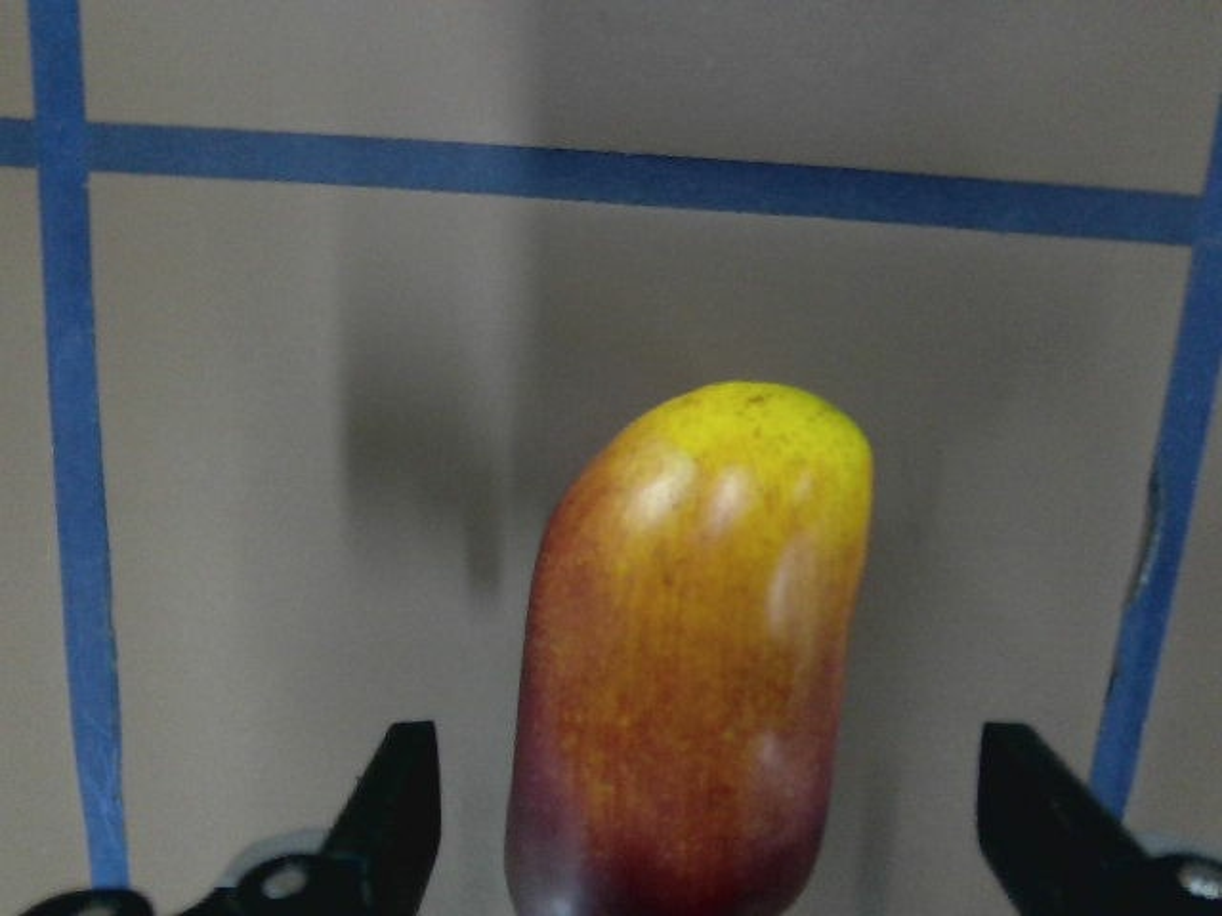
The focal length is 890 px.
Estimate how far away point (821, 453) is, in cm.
15.3
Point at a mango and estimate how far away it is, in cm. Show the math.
Position in the image: (701, 554)
Endpoints: (525, 636), (842, 669)
Span in the image = √((842 - 525)² + (669 - 636)²) = 319 px
Real span ≈ 5.7 cm
Distance from the camera = focal length × real span / span in the image = 890 × 5.7 / 319 = 15.9 cm
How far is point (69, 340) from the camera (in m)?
0.19
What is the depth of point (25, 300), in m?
0.19
